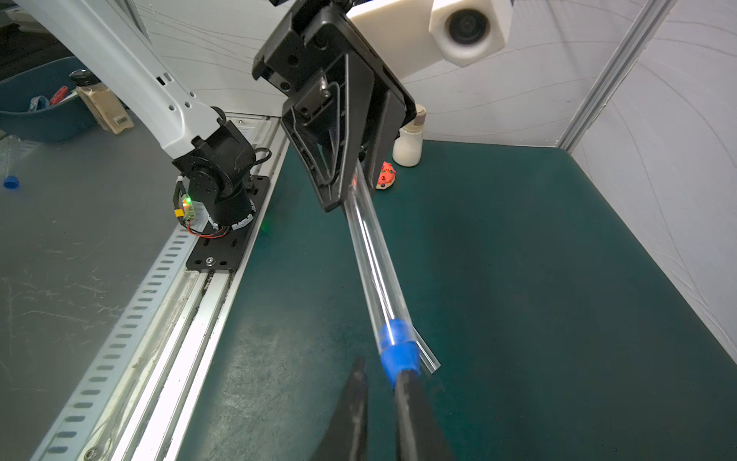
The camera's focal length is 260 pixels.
**Question:** What advance is still needed to bring the fingertips level with the blue stopper at (400, 356), in cm? Roughly is fine. Write numbers in words.
**Answer:** One centimetre.

